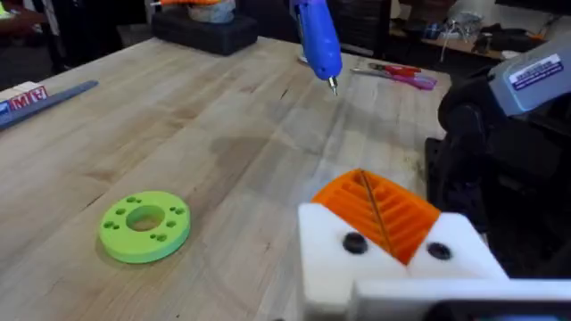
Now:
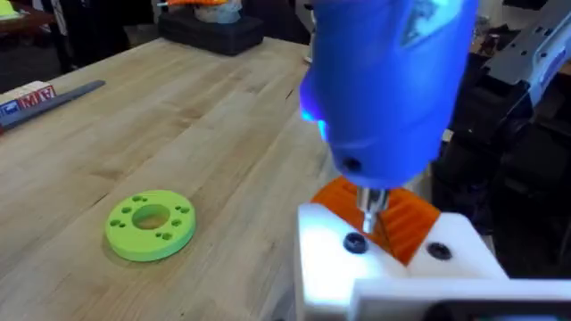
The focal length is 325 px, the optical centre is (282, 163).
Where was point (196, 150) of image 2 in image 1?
[191, 150]
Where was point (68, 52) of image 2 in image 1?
[60, 52]
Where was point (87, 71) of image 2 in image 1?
[80, 72]
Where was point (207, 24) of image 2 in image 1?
[200, 24]
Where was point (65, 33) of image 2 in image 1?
[57, 33]
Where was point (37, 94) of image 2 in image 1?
[28, 94]
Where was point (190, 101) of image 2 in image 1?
[184, 101]
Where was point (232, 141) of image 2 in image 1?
[227, 141]
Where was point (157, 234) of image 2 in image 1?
[151, 236]
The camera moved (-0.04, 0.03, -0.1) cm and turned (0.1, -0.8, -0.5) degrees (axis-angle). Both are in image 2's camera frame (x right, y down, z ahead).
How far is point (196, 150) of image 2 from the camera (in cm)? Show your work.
In image 1: (191, 150)
Lens distortion: small
Without the rotation = (191, 150) rotated by (-0.1, 0.8, 0.5) degrees = (196, 150)
Shift in x = 196 - 196 = 0 px, too small to triangulate
Depth by eye ~ 48.0 cm
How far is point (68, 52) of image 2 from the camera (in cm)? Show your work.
In image 1: (60, 52)
Lens distortion: small
Without the rotation = (60, 52) rotated by (-0.1, 0.8, 0.5) degrees = (68, 52)
Shift in x = 68 - 68 = 0 px, too small to triangulate
Depth by eye ~ 242.7 cm
